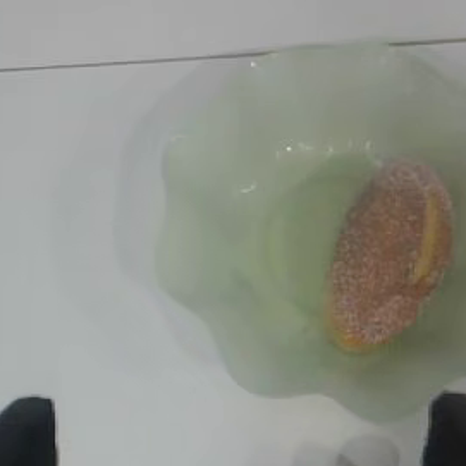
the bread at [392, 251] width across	6 centimeters
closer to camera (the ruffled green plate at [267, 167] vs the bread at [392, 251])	The bread
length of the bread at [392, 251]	11 centimeters
